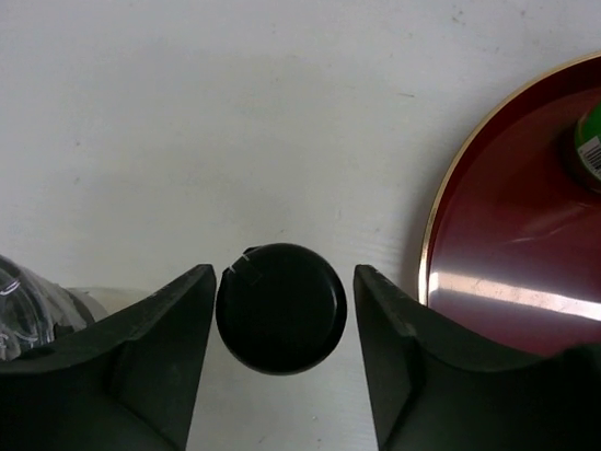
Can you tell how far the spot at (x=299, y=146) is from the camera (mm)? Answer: Roughly 259 millimeters.
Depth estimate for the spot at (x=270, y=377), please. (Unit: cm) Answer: It's roughly 22.6 centimeters from the lens.
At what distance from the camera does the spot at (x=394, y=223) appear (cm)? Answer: Depth: 24.5 centimeters.
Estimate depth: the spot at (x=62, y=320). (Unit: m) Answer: 0.115 meters, roughly.
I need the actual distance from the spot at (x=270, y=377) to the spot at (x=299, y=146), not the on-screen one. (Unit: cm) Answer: Looks like 13.3 centimeters.
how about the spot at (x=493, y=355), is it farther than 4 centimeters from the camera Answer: Yep.
